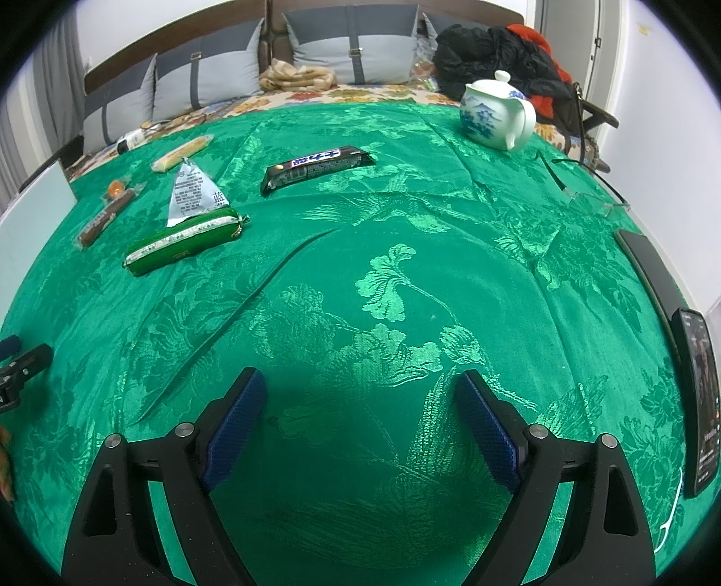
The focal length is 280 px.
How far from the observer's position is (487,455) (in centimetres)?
7.4

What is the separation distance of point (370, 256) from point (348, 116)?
30.6 centimetres

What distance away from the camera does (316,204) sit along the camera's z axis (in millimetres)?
198

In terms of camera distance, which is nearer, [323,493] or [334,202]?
[323,493]

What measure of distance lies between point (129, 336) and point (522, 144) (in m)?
0.435

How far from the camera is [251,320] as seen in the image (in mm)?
138

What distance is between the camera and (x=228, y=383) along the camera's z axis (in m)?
0.117

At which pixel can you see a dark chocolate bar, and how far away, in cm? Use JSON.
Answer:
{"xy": [318, 167], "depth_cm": 21.8}

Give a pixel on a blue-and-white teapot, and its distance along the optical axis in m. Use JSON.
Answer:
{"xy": [496, 113], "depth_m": 0.245}

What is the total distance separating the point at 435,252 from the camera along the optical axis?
0.543 ft

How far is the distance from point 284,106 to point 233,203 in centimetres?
70.2

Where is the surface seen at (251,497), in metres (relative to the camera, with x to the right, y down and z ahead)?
(-0.043, 0.081, 0.086)

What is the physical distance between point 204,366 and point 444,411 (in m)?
0.115

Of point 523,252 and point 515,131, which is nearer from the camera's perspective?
point 523,252

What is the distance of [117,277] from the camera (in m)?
0.162

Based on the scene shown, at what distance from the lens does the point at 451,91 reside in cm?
79.3

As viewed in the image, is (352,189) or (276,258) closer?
(276,258)

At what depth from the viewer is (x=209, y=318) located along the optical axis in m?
0.138

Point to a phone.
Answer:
[701,401]

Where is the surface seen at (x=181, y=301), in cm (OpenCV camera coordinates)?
(-10.6, 0.2, 14.5)
